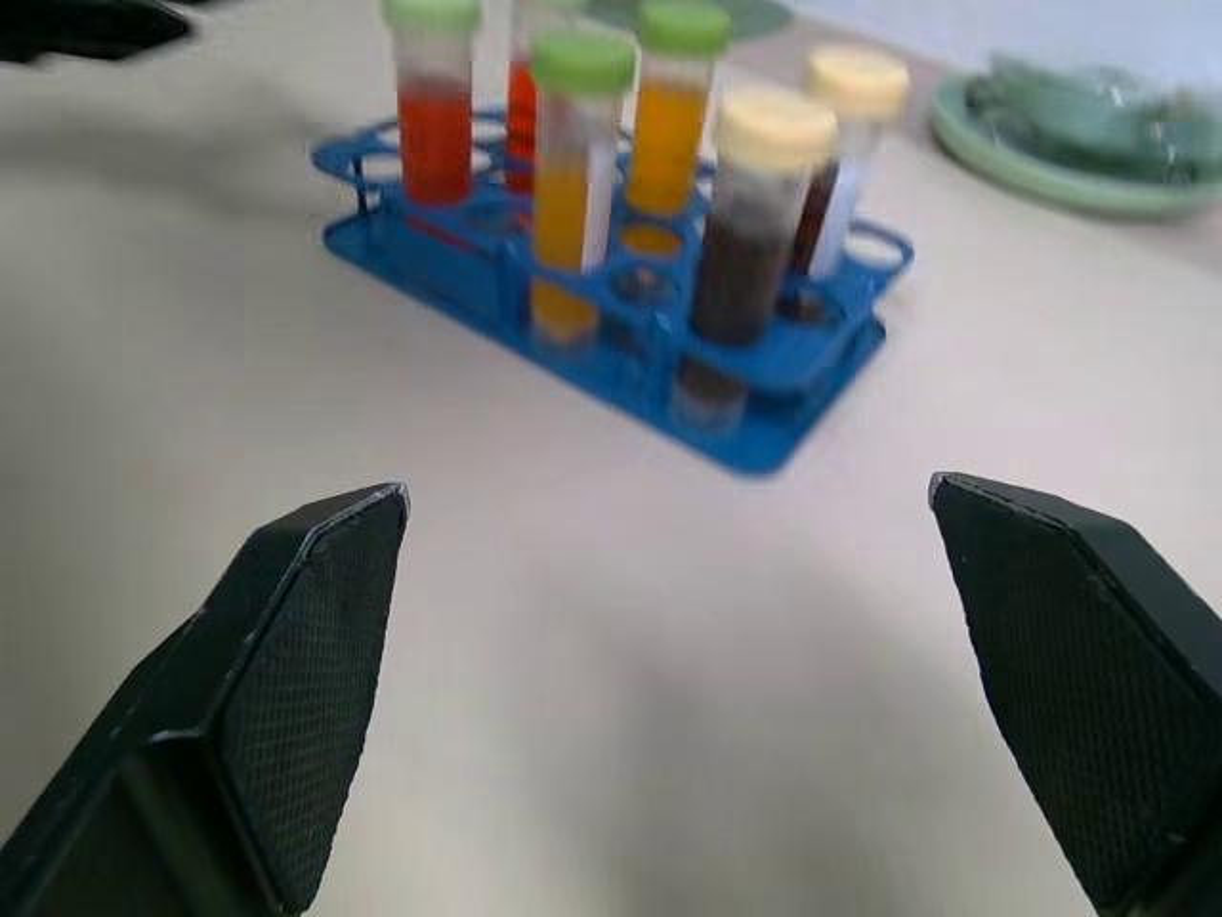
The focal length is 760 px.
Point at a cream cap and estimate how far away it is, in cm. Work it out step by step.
Position in the image: (863, 85)
Endpoints: (809, 80), (910, 86)
Size in pixels = √((910 − 809)² + (86 − 80)²) = 101 px
Real size ≈ 3.3 cm
Depth = focal length × real size ÷ size in pixels = 760 × 3.3 ÷ 101 = 24.8 cm
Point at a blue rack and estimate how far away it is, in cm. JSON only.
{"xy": [621, 371], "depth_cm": 28.9}
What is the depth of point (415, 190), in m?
0.31
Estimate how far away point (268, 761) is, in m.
0.06
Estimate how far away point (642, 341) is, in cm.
27.3
